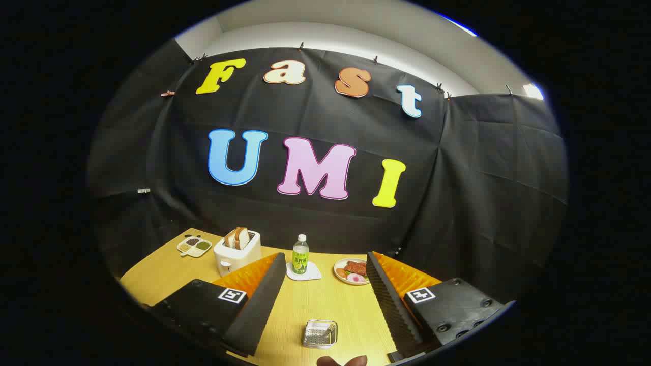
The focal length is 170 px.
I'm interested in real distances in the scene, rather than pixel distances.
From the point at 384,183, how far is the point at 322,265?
1.801 feet

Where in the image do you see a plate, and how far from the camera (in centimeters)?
(352, 271), 59.7 centimeters

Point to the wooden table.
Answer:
(168,277)

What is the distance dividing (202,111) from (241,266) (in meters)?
0.885

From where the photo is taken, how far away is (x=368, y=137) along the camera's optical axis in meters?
0.760

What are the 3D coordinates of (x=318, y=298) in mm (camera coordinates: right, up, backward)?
(-36, -417, -447)

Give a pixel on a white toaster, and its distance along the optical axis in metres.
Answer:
(237, 251), 0.436 metres

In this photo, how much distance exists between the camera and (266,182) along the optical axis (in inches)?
29.01

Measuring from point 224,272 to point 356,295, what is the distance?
471 millimetres

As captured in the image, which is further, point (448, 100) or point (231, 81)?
point (448, 100)

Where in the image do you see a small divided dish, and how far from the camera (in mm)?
(194, 245), 547 mm

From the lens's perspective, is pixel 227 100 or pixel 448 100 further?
pixel 448 100

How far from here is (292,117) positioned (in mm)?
694

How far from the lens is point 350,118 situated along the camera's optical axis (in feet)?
2.394

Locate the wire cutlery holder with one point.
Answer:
(320,333)

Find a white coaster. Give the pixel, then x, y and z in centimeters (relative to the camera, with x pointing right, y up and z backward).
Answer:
(309, 274), at (-7.7, -38.8, -58.2)

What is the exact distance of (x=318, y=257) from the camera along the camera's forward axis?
759 mm

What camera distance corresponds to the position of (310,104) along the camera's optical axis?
2.271 feet

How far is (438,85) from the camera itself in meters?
0.731

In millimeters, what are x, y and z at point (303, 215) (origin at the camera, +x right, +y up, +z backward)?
(-121, -144, -790)

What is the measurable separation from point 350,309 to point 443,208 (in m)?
0.777

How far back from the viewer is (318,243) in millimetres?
828
